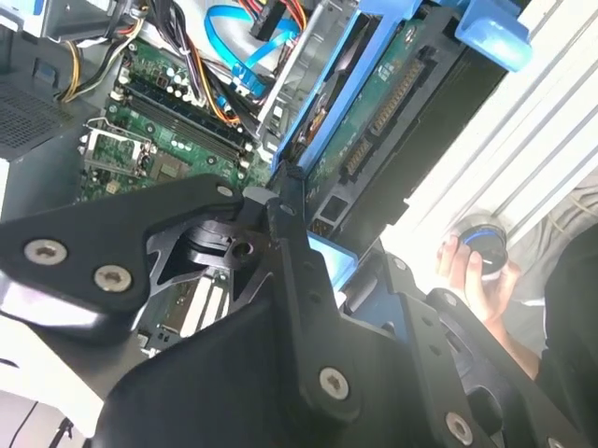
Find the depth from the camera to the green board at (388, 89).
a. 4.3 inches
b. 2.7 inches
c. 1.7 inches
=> a
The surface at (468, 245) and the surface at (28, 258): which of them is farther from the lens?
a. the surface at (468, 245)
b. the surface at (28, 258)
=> a
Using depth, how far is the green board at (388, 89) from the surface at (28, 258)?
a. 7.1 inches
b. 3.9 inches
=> b
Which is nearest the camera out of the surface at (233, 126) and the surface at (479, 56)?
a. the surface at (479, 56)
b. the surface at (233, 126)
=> a
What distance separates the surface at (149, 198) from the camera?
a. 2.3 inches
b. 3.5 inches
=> b
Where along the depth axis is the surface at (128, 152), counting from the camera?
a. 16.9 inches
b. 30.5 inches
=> a
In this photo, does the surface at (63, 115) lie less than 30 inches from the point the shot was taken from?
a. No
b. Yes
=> b
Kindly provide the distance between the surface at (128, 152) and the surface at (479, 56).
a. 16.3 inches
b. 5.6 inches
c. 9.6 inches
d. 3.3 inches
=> a
